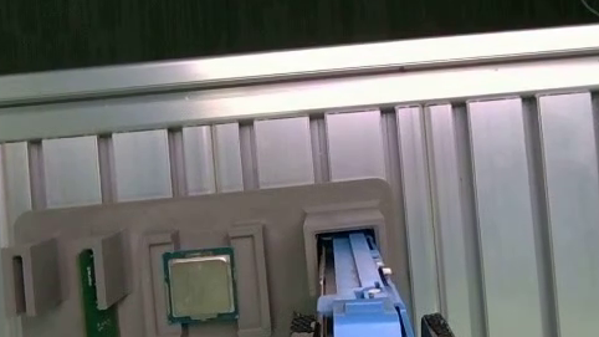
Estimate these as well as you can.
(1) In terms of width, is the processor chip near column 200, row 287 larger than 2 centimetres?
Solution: Yep.
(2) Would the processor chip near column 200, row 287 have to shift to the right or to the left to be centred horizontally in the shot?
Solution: Right.
